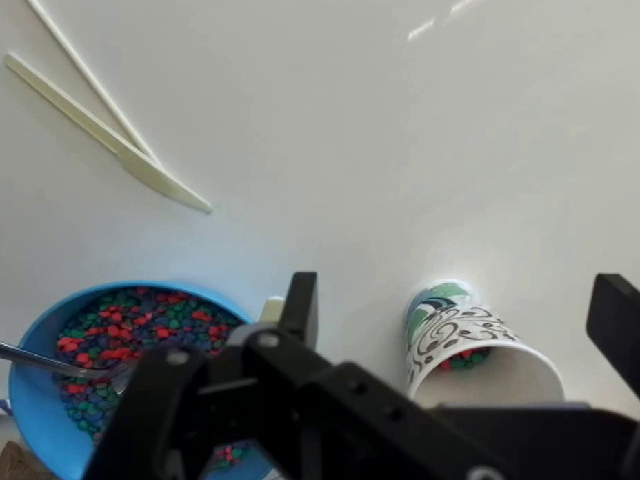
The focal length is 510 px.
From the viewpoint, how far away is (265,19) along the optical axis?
30.8cm

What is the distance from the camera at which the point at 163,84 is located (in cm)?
32.1

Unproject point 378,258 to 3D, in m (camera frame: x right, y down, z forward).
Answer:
(0.042, 0.013, 0.356)

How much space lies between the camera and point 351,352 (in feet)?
1.254

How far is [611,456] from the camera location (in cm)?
8.1

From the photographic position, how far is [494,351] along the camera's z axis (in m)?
0.372

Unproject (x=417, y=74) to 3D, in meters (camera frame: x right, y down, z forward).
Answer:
(0.061, -0.103, 0.313)

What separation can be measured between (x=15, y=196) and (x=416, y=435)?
0.350 m

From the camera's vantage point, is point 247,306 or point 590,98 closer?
point 590,98

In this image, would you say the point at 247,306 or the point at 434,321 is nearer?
the point at 434,321

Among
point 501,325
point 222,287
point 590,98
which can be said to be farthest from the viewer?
point 222,287

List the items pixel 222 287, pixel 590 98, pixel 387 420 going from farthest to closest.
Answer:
1. pixel 222 287
2. pixel 590 98
3. pixel 387 420

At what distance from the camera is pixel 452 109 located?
0.319 meters

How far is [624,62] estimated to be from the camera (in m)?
0.305

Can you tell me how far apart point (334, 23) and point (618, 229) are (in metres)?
0.239

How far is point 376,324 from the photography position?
1.226 ft

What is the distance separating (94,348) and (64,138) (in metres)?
0.137

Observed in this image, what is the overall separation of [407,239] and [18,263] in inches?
10.58

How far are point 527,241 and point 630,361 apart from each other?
0.229 metres

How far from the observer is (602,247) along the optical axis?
0.348 metres

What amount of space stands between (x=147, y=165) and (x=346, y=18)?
0.155m

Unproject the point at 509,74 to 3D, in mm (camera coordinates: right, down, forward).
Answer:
(119, -104, 310)

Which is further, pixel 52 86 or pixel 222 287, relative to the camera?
pixel 222 287
